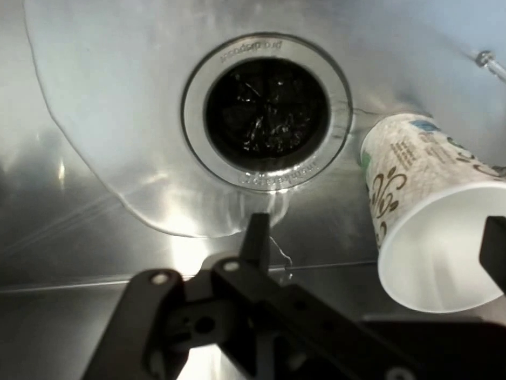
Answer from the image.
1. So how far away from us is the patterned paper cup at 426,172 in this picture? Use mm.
203 millimeters
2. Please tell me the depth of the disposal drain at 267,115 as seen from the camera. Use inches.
11.4 inches
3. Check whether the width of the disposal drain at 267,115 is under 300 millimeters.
yes
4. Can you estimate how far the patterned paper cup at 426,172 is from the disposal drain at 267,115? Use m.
0.132 meters
